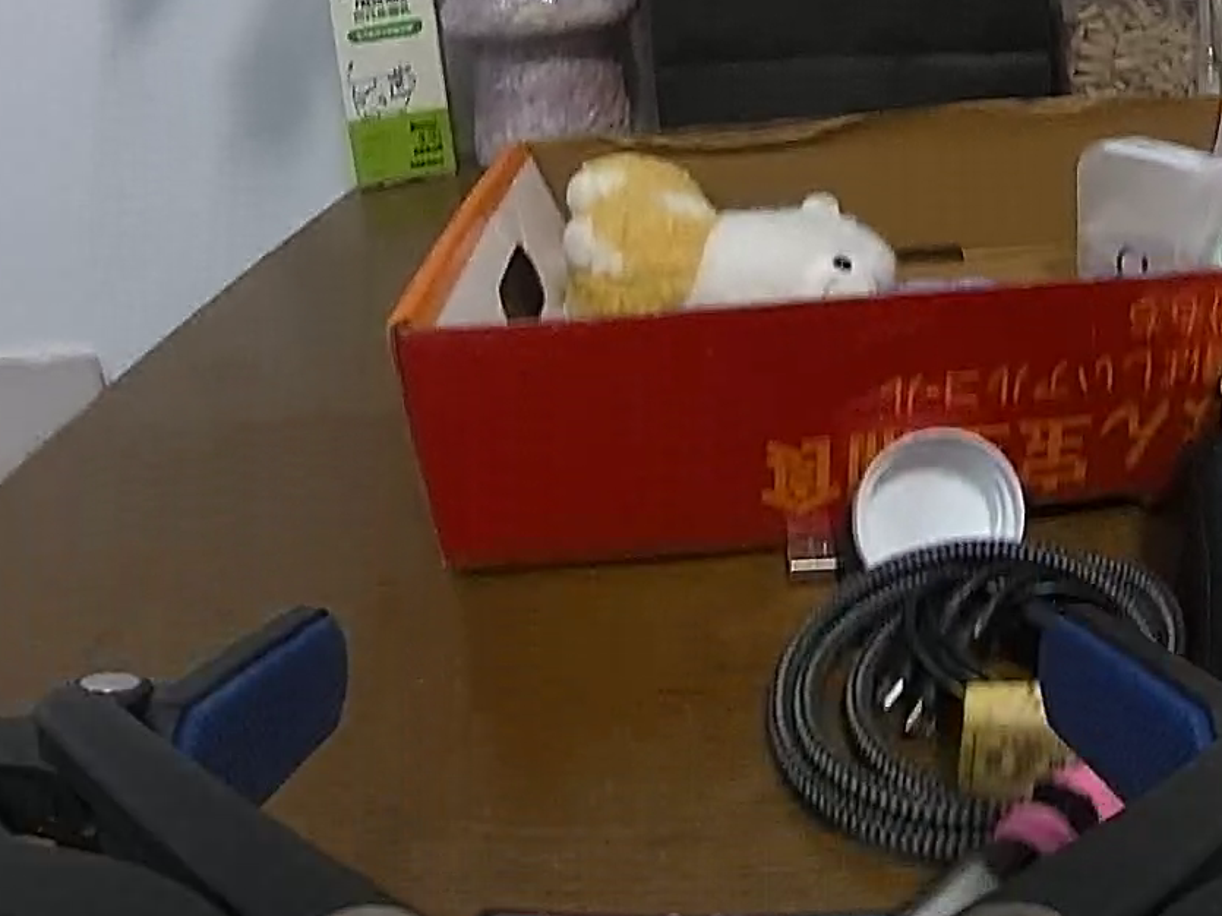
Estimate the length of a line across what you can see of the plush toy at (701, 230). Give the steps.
Physical span ≈ 11.0 cm
Endpoints: (565, 237), (860, 223)
Apparent span = √((860 − 565)² + (237 − 223)²) = 295 px
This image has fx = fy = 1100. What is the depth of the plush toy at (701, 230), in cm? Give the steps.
Depth = focal length × physical span ÷ apparent span = 1100 × 11.0 ÷ 295 = 41.0 cm
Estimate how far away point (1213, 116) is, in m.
0.467
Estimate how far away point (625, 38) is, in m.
0.723
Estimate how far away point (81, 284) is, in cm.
92.2
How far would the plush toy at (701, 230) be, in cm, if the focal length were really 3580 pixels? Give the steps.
Depth = focal length × physical span ÷ apparent span = 3580 × 11.0 ÷ 295 = 133.5 cm
